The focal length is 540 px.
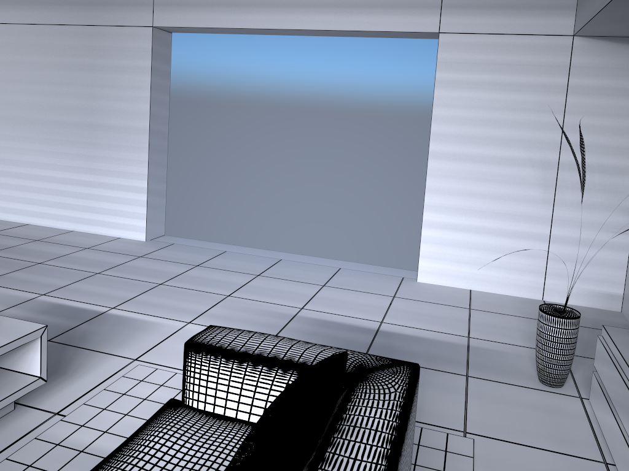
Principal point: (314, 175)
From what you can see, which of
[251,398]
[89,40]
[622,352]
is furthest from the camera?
[89,40]

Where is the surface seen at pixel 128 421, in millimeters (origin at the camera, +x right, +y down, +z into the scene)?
(-851, 1124, 2472)

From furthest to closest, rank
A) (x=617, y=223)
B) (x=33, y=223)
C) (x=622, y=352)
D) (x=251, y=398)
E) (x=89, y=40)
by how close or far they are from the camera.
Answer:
(x=33, y=223) > (x=89, y=40) > (x=617, y=223) > (x=622, y=352) > (x=251, y=398)

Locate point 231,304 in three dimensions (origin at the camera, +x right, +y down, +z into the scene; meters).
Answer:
(-0.62, 0.96, 4.04)

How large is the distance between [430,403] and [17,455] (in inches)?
75.1

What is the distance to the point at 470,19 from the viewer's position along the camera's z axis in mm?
4595

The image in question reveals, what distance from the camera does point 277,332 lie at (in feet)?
11.7

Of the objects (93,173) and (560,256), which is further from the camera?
(93,173)

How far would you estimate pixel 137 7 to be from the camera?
216 inches

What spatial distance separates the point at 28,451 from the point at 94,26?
14.8 ft

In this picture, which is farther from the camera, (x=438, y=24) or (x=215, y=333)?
(x=438, y=24)

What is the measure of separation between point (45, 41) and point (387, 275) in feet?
14.4

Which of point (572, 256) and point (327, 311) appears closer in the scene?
point (327, 311)

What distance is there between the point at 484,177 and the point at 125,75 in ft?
12.1

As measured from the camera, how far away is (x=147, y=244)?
18.4 ft

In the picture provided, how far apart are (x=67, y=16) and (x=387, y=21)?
11.2 feet

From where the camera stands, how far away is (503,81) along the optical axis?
15.0 ft

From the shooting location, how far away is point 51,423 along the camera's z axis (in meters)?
2.42

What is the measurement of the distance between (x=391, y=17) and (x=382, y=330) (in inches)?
106

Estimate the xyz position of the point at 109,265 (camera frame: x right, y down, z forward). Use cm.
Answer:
(-182, 80, 480)

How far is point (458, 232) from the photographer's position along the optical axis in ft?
15.7

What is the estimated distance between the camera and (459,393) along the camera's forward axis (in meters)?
2.93

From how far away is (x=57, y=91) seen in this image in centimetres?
587
